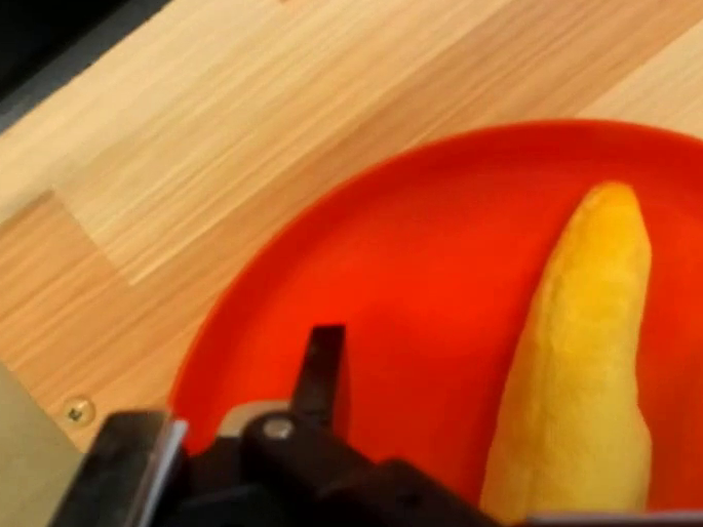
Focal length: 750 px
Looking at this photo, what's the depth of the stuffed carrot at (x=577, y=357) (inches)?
6.5 inches
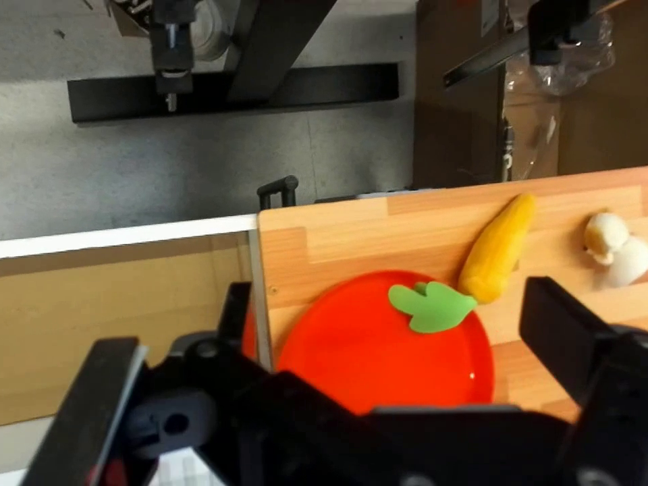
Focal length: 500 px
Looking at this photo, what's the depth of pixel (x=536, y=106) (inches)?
43.1 inches
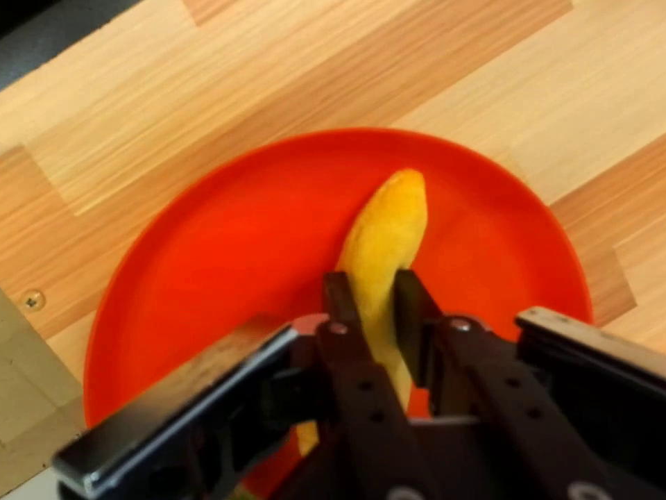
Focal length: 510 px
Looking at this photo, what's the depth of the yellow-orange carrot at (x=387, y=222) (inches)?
6.8 inches
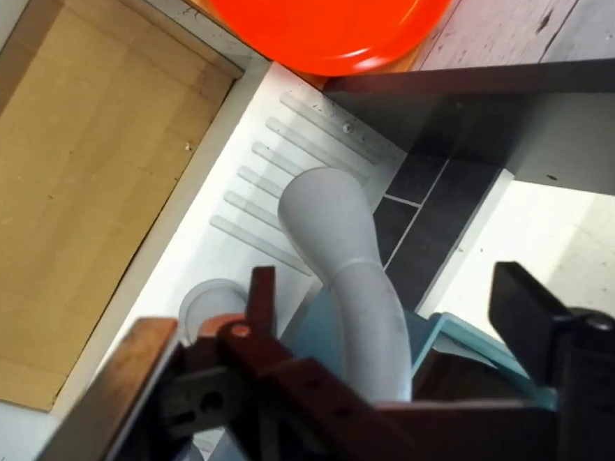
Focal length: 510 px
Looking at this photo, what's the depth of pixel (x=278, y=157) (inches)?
13.5 inches
